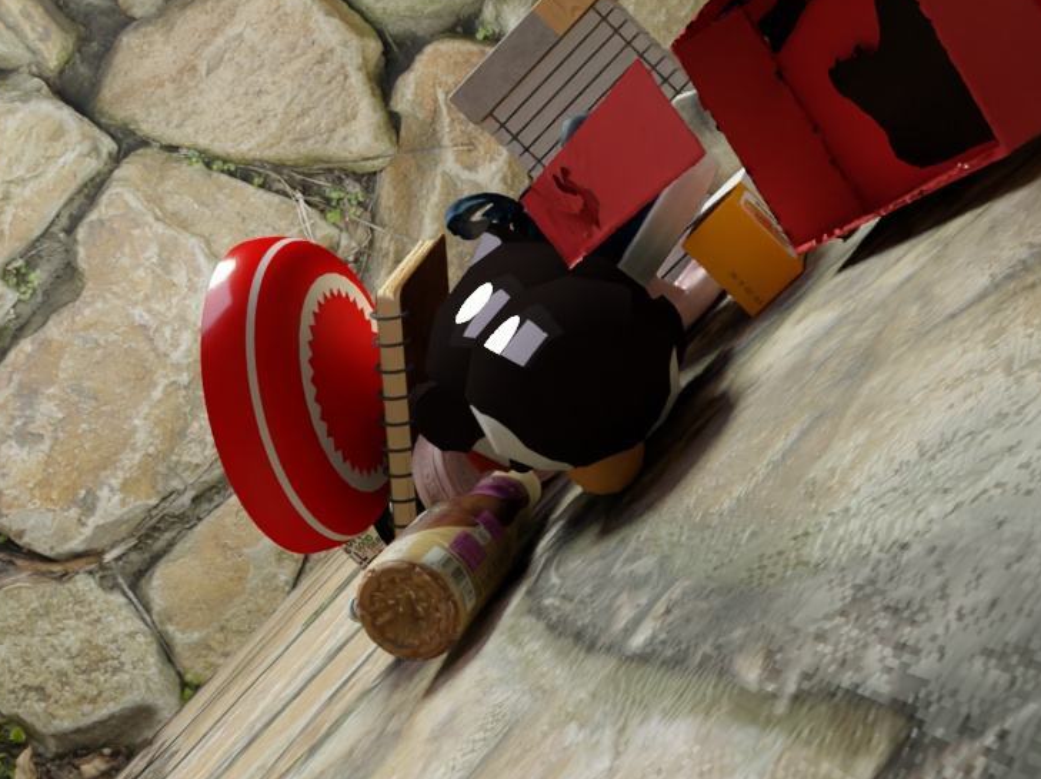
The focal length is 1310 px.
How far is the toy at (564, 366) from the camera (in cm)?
67.9
